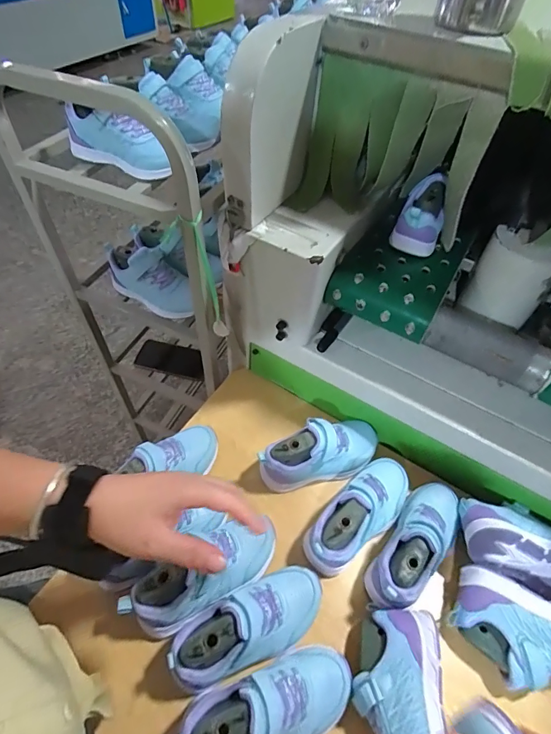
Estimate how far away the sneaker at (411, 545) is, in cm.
51.6
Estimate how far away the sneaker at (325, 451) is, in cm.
59.0
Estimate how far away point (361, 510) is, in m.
0.502
